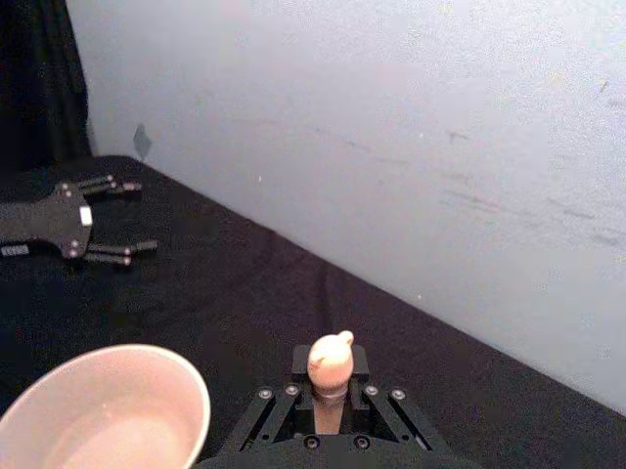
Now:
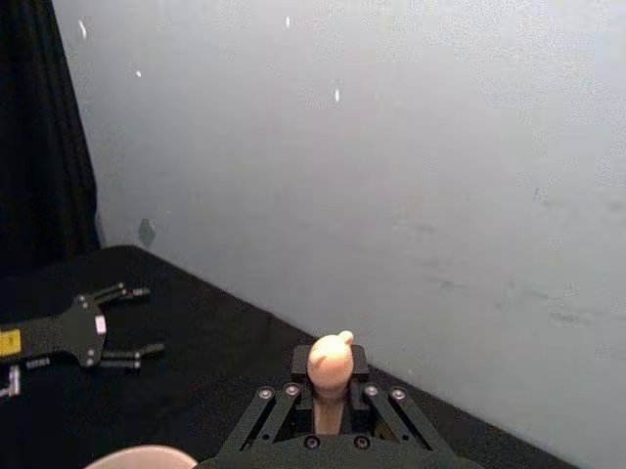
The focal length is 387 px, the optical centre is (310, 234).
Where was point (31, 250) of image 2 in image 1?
[17, 153]
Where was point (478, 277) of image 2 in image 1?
[513, 194]
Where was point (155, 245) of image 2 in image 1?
[150, 156]
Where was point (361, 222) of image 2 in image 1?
[384, 127]
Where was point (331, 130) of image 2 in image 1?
[360, 13]
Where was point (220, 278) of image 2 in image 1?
[220, 193]
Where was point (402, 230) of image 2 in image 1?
[431, 137]
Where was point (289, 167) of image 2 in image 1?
[306, 61]
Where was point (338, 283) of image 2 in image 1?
[351, 199]
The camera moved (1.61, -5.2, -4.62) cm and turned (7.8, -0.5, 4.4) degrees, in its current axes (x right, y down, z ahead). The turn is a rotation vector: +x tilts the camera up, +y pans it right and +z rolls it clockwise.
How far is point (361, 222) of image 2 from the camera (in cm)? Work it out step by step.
Same point in image 1: (384, 127)
Lens distortion: small
Corrected for the turn = (384, 127) rotated by (-7.8, 0.5, -4.4) degrees = (379, 177)
Shift in y = 177 − 222 = -45 px
Pixels from centre = 177 − 234 = -57 px
Depth = (focal length × move down − pixels from centre × move ahead) ÷ shift = (387 × (-5.2) − (-57) × (-4.62)) ÷ (-45) = (-2012.4 − 263.34) ÷ (-45) = -2275.74 ÷ (-45) = 50.6 cm
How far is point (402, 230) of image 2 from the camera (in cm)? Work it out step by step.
Same point in image 1: (431, 137)
Lens distortion: small
Corrected for the turn = (431, 137) rotated by (-7.8, 0.5, -4.4) degrees = (426, 182)
Shift in y = 182 − 230 = -48 px
Pixels from centre = 182 − 234 = -52 px
Depth = (focal length × move down − pixels from centre × move ahead) ÷ shift = (387 × (-5.2) − (-52) × (-4.62)) ÷ (-48) = (-2012.4 − 240.24) ÷ (-48) = -2252.64 ÷ (-48) = 46.9 cm
